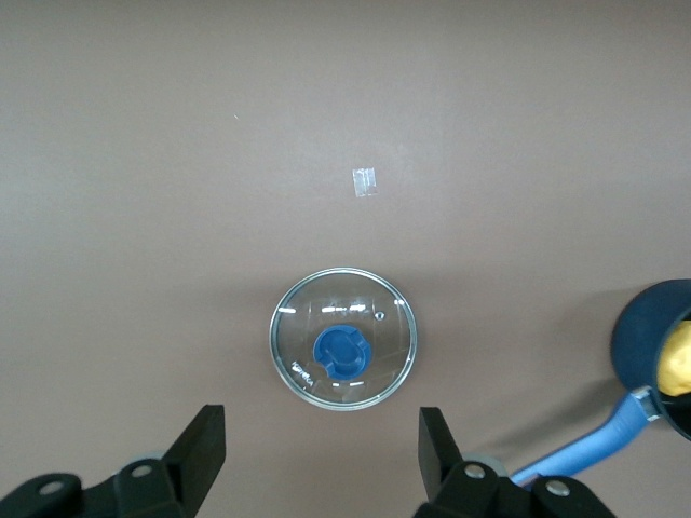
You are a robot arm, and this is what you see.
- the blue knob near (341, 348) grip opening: 5.2 cm.
